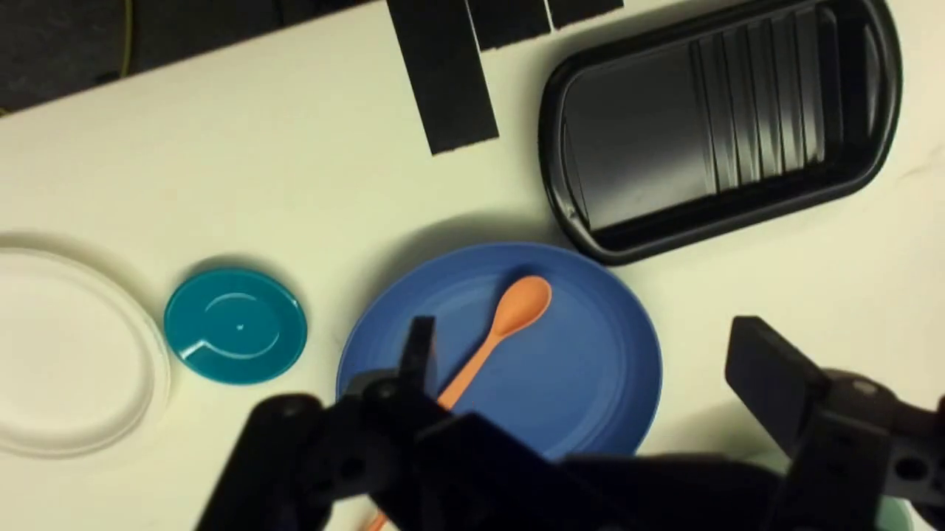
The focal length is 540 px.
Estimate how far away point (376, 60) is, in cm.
36.5
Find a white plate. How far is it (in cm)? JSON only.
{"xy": [67, 354], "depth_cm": 40.1}
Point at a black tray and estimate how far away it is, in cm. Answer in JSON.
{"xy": [635, 140], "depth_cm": 39.7}
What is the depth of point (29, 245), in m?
0.379
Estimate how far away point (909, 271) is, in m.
0.467
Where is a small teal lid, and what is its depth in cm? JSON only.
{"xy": [236, 325], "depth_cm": 40.2}
